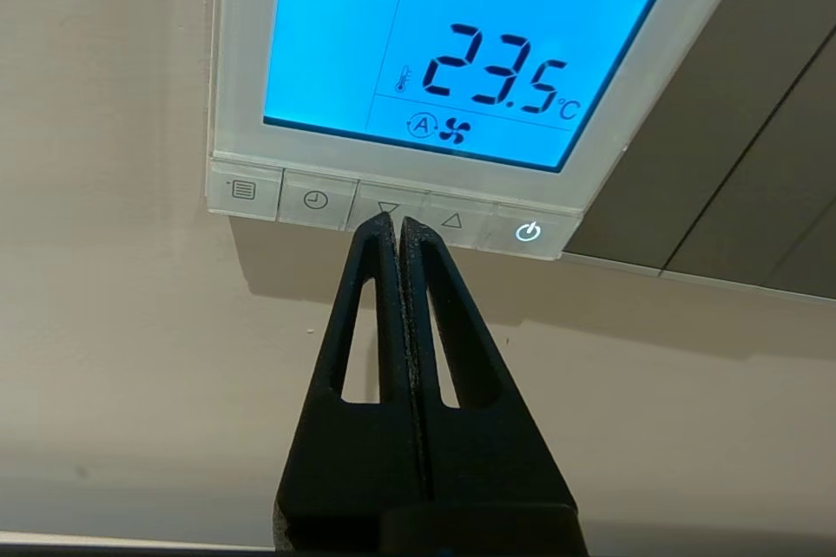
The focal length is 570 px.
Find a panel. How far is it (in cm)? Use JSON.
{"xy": [245, 36], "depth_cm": 10.1}
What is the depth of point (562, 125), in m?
0.114
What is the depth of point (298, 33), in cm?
10.1
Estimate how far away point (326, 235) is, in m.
0.155
